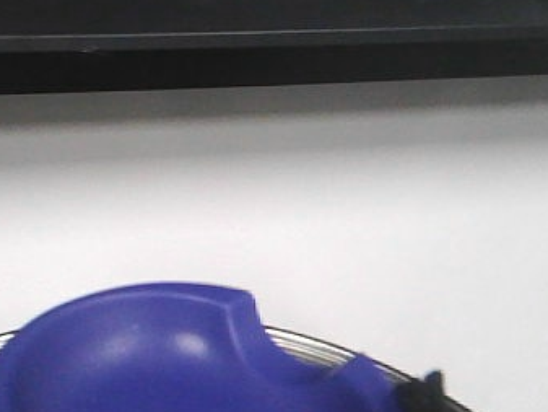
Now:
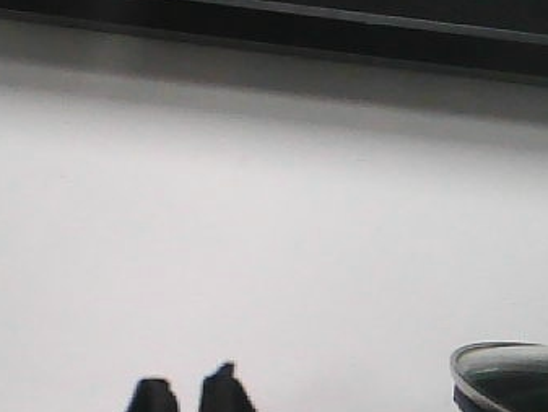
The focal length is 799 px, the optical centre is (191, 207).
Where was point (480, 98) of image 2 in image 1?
[276, 94]
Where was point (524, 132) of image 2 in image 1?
[338, 131]
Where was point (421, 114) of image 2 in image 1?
[200, 129]
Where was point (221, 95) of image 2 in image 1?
out of view
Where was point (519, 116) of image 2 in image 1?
[330, 111]
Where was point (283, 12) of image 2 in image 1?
out of view
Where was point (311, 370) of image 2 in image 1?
out of view
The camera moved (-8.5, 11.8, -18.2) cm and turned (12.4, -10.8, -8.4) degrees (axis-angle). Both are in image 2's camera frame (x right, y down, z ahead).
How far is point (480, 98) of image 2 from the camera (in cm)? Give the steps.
In image 1: (276, 94)
Lens distortion: small
Without the rotation = (276, 94) rotated by (-12.4, 10.8, 8.4) degrees = (436, 292)
Disparity in y = 292 - 98 = 194 px
Pixels from centre = 292 - 207 = 85 px
Depth = (focal length * move down - pixels from centre * move ahead) / disparity = (799 * 11.8 - 85 * (-18.2)) / 194 = (9428.2 - (-1547)) / 194 = 10975.2 / 194 = 56.6 cm
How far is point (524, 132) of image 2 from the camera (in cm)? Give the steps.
In image 1: (338, 131)
Lens distortion: small
Without the rotation = (338, 131) rotated by (-12.4, 10.8, 8.4) degrees = (500, 341)
Disparity in y = 341 - 132 = 209 px
Pixels from centre = 341 - 207 = 134 px
Depth = (focal length * move down - pixels from centre * move ahead) / disparity = (799 * 11.8 - 134 * (-18.2)) / 209 = (9428.2 - (-2438.8)) / 209 = 11867 / 209 = 56.8 cm
